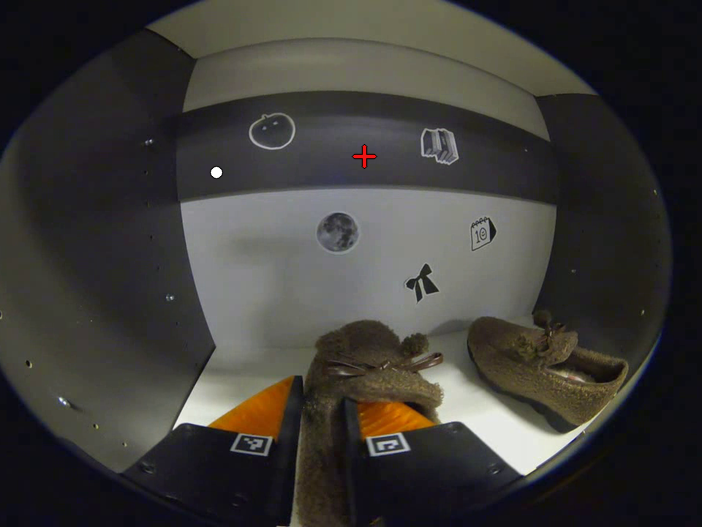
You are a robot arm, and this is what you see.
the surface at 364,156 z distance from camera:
20 cm
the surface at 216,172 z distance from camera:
18 cm
